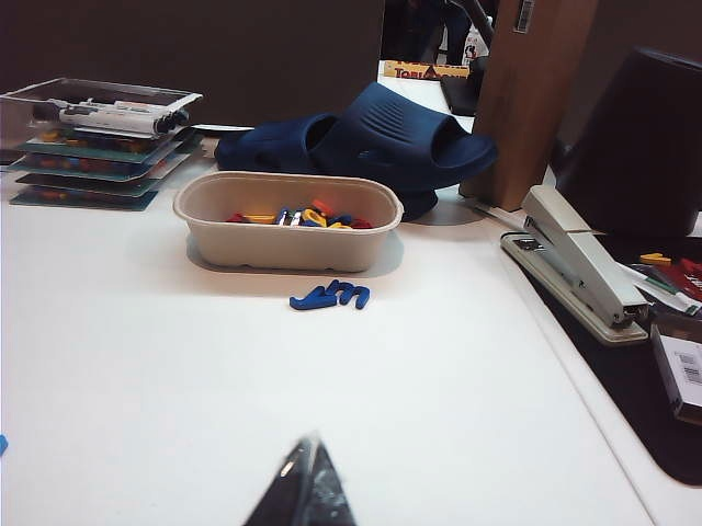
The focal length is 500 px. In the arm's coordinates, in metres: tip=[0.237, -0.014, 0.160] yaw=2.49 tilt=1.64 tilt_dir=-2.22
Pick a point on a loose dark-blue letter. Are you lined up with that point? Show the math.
Loose dark-blue letter: at (330, 294)
Spot straight below the gripper: below the picture
Offset right in the picture ≈ -0.010 m
Offset up in the picture ≈ 0.263 m
Picture right, in the arm's axes = (cos(yaw), sin(yaw)) = (cos(2.49), sin(2.49)) = (-0.795, 0.606)
Picture up, in the arm's axes = (-sin(yaw), cos(yaw)) = (-0.606, -0.795)
Move = offset right · picture right + offset up · picture up = -0.010 · (-0.795, 0.606) + 0.263 · (-0.606, -0.795) = (-0.151, -0.215) m
Target = tip + move = (0.237, -0.014) + (-0.151, -0.215) = (0.086, -0.229) m
Length of the move = √((-0.151)² + (-0.215)²) = 0.263 m
Lined up (within 0.02 m)? 0.263 ≥ 0.02, so no
